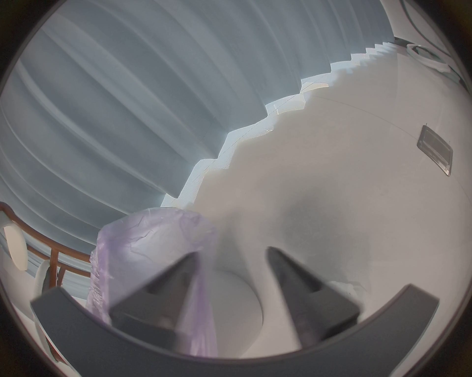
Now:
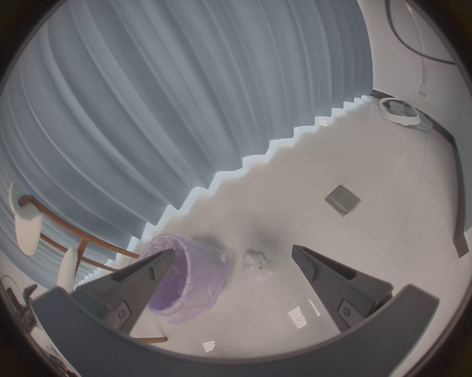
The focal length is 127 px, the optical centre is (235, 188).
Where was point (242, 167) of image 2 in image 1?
[267, 116]
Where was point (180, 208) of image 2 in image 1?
[180, 194]
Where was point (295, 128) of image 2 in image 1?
[329, 64]
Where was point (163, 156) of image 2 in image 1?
[139, 117]
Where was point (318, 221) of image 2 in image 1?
[425, 185]
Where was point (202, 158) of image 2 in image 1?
[199, 109]
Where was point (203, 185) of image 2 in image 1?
[211, 155]
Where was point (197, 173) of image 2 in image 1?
[194, 132]
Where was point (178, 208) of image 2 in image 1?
[176, 194]
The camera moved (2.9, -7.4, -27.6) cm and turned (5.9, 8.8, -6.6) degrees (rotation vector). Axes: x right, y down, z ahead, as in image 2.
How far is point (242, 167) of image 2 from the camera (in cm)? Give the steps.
Same point in image 1: (267, 116)
Lens distortion: too large to triangulate
Depth by eye ≈ 71.5 cm
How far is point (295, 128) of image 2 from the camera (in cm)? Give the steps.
Same point in image 1: (329, 64)
Lens distortion: too large to triangulate
Depth by eye ≈ 71.5 cm
